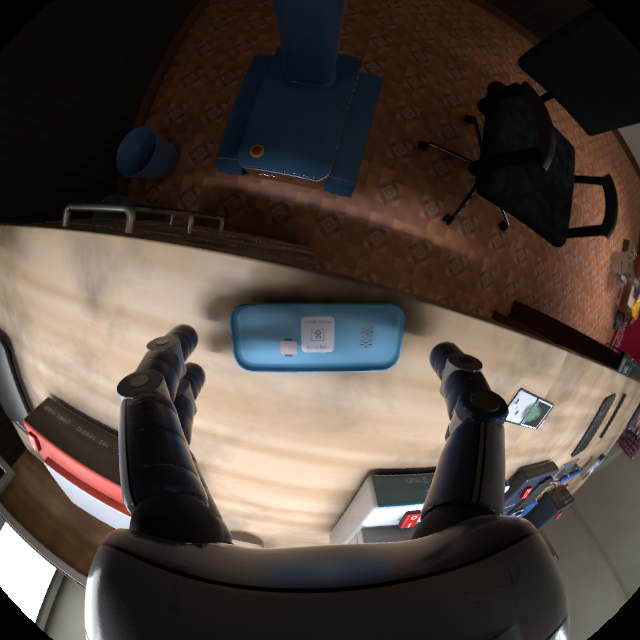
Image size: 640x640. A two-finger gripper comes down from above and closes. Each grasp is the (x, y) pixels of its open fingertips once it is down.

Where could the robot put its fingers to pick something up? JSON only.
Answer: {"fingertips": [[316, 382], [319, 282]]}

